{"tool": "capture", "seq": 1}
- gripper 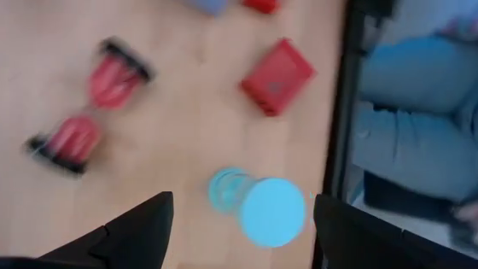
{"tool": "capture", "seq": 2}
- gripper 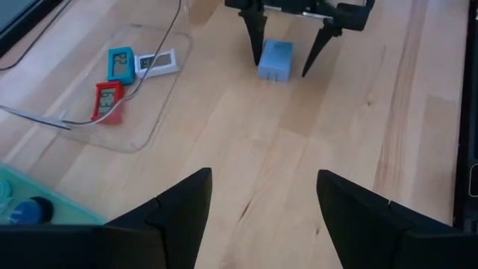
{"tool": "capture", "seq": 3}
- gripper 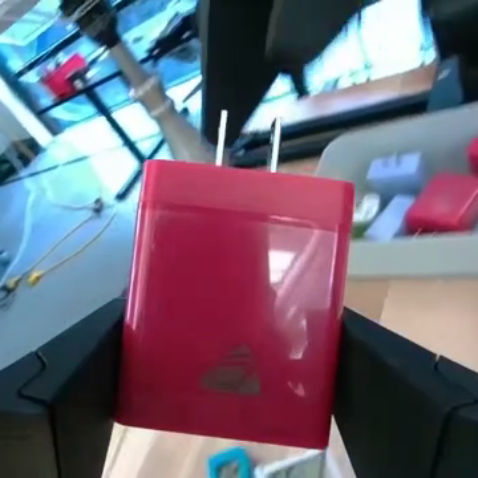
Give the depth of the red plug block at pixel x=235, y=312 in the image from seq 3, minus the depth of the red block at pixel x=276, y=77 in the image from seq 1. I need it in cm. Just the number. -15.6
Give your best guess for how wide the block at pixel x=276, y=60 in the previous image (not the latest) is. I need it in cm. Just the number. 4.6
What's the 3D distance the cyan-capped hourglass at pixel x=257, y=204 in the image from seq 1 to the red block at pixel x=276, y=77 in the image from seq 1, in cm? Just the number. 12.8
